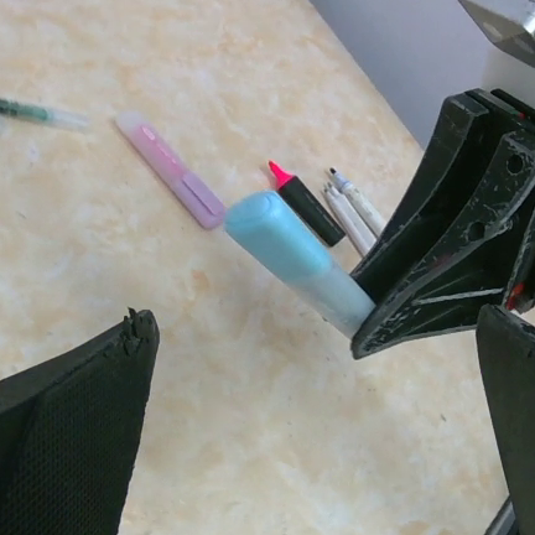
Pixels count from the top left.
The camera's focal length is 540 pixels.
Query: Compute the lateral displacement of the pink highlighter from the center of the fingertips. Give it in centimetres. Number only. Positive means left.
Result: 10.0
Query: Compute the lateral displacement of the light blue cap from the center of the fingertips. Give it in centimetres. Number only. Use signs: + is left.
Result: 1.9
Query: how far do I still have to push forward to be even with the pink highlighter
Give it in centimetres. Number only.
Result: 22.3
